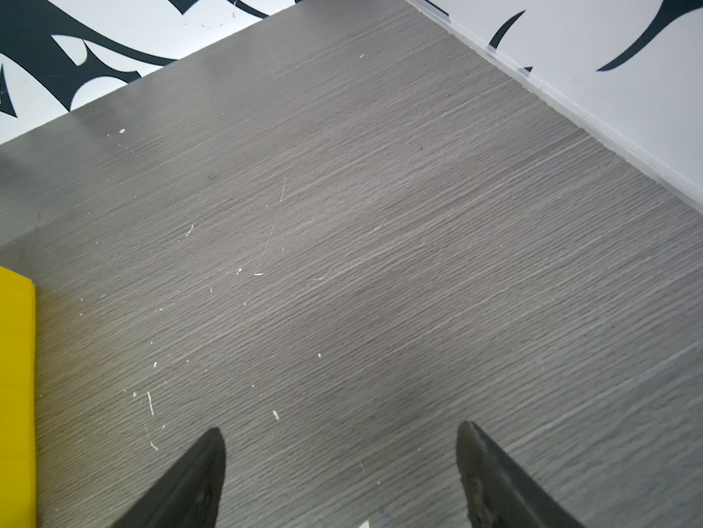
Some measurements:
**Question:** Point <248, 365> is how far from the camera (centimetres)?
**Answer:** 19.6 cm from the camera.

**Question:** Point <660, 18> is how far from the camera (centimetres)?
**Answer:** 21.7 cm from the camera.

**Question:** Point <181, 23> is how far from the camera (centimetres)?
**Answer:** 41.8 cm from the camera.

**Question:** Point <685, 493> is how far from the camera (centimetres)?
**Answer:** 13.5 cm from the camera.

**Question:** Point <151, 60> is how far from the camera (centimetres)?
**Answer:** 43.3 cm from the camera.

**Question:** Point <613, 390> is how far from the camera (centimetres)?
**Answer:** 15.6 cm from the camera.

